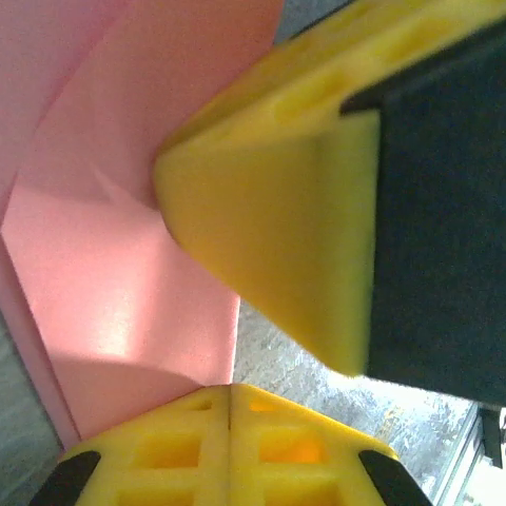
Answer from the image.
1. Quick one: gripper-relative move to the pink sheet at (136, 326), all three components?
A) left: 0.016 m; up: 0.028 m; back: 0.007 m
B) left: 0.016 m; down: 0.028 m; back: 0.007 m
A
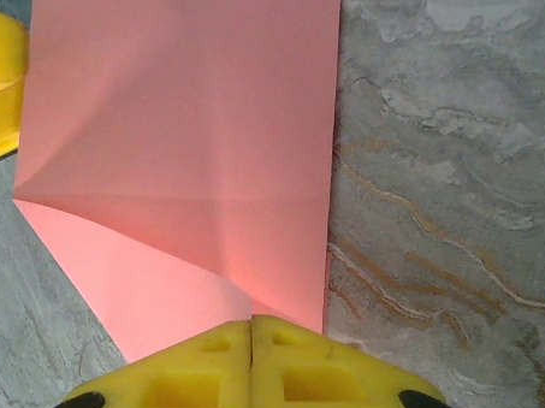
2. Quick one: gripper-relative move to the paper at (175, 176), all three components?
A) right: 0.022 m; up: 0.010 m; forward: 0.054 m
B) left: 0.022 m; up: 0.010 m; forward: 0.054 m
B
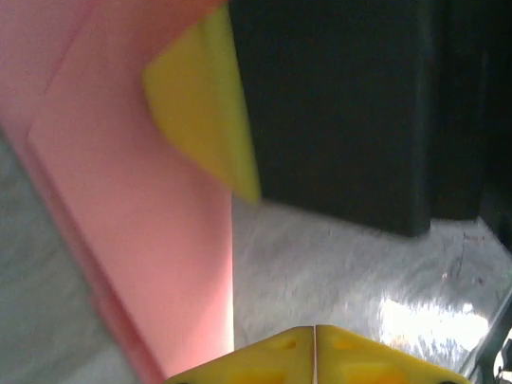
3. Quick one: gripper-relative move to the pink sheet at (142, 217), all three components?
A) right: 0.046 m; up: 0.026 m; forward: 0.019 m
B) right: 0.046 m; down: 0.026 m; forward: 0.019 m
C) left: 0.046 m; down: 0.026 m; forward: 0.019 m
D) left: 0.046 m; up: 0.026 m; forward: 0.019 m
D
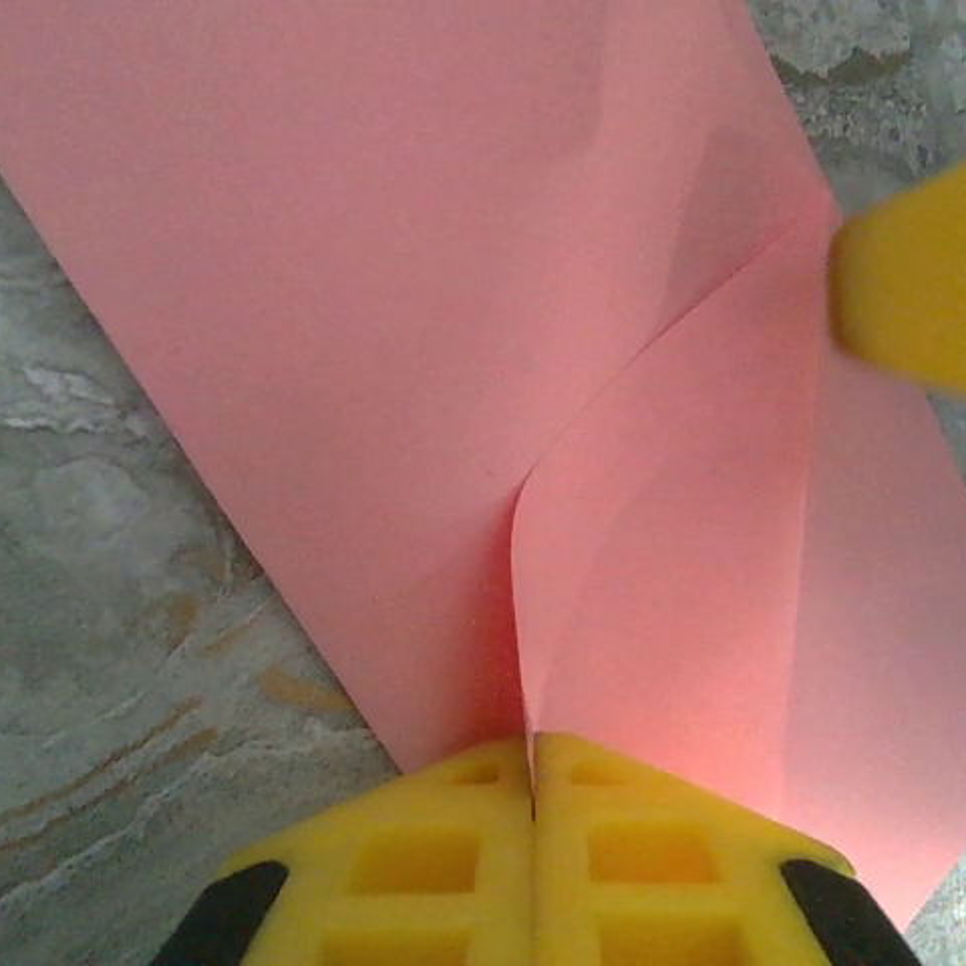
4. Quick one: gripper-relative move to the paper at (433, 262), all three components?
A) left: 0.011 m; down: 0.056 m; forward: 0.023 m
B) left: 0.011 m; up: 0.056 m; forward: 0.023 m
B
